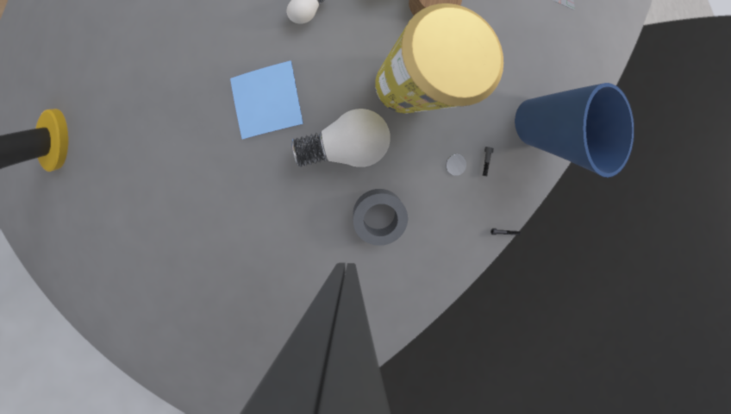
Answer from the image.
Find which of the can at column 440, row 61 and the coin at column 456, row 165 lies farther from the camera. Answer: Probably the coin.
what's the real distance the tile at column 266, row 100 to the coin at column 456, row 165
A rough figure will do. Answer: Approximately 19 cm.
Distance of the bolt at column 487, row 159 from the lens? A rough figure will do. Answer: Looks like 25 cm.
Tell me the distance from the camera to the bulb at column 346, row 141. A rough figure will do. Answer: Approximately 20 cm.
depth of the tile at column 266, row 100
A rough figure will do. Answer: Roughly 23 cm.
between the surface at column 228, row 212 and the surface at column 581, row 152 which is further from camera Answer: The surface at column 228, row 212 is deeper.
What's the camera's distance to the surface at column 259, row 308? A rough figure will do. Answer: Looks like 30 cm.
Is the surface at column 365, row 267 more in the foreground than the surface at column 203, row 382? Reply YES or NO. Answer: YES
